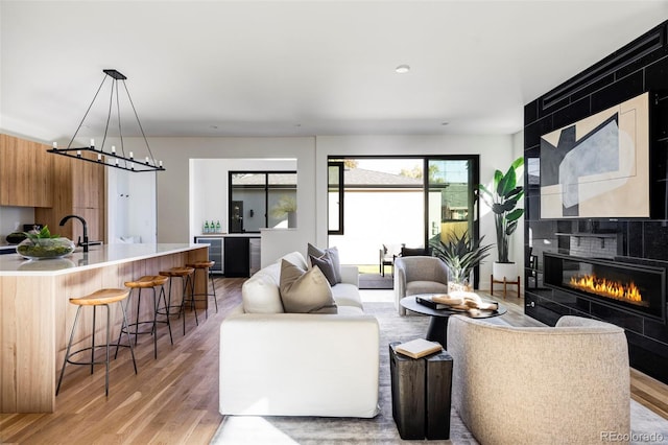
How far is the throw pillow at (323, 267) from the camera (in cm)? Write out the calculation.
Edges: (309, 256), (336, 283)
True size ≈ 42.5 cm
Apparent size = √((336 − 309)² + (283 − 256)²) = 38 px
Focal length ≈ 360 px
Distance from the camera = focal length × true size ÷ apparent size = 360 × 42.5 ÷ 38 = 402.6 cm
